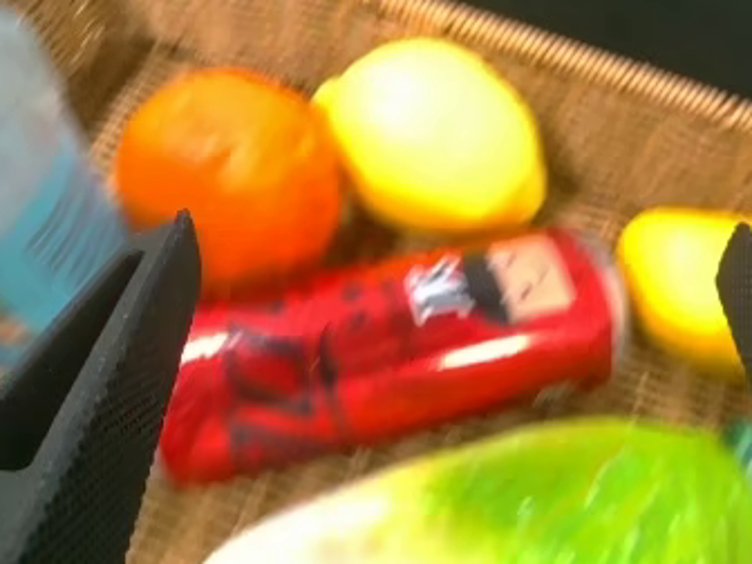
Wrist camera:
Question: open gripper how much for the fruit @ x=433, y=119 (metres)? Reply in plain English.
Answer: The real-world width of the fruit @ x=433, y=119 is close to 0.065m.

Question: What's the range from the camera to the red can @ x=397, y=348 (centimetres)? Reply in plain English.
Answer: Seen from the camera, the red can @ x=397, y=348 lies at a depth of 22.0cm.

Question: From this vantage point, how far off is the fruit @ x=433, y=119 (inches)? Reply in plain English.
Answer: From the viewpoint of this photo, the fruit @ x=433, y=119 is 9.6in away.

